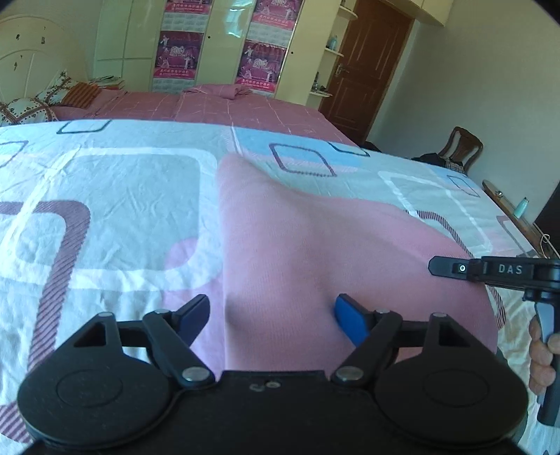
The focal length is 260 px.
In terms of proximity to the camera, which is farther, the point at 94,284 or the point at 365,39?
the point at 365,39

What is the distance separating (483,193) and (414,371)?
917 millimetres

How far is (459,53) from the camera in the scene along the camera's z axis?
166.5 centimetres

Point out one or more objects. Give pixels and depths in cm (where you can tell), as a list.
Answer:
- brown door (368, 70): 255.2 cm
- wooden chair (459, 147): 188.1 cm
- bottle (522, 207)
- patterned bedsheet (105, 196): 24.7 cm
- pink bed (228, 109): 129.3 cm
- small pink garment (315, 238)

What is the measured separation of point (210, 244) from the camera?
237 mm

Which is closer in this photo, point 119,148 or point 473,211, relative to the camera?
point 119,148

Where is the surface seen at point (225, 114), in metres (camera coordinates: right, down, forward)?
(-0.251, -0.628, 1.214)

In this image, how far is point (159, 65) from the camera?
172.4 centimetres

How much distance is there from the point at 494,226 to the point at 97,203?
80.5 centimetres

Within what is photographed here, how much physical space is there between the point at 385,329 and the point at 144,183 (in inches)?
11.56

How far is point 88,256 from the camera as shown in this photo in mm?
187

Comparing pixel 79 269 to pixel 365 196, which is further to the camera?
pixel 365 196

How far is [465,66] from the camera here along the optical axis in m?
1.644

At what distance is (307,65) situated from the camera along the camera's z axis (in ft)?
6.714

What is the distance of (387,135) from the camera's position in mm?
2952

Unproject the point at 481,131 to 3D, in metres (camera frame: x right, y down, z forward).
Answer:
(1.888, -0.961, 1.655)

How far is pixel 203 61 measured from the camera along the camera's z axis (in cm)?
181.8

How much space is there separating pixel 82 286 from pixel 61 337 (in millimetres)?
48
